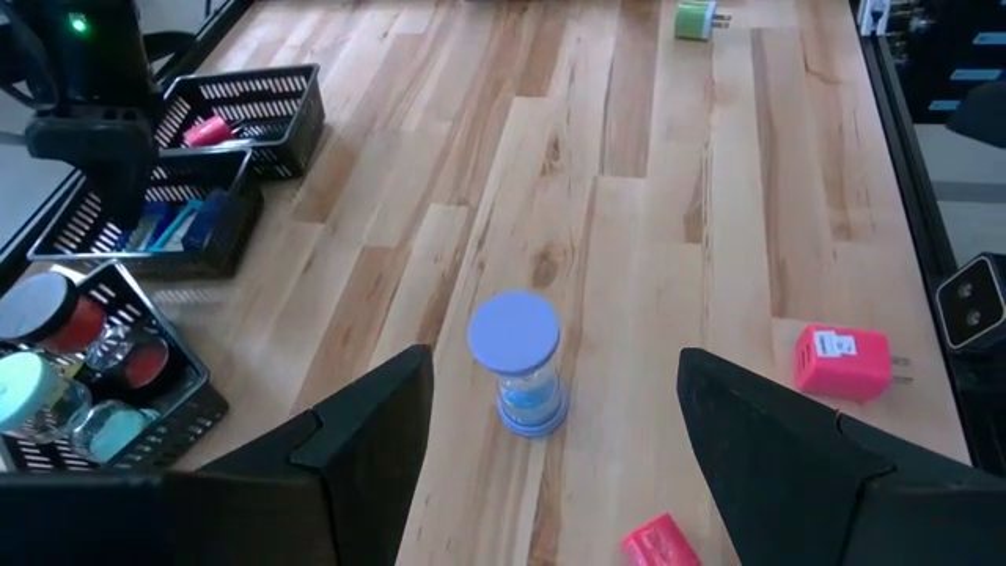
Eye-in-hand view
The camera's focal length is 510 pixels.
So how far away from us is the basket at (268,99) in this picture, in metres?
About 0.511 metres from the camera.

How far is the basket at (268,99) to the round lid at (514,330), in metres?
Straight line: 0.419 metres.

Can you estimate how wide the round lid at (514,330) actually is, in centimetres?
My estimate is 4.4 centimetres.

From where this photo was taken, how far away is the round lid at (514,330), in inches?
9.7 inches or so.

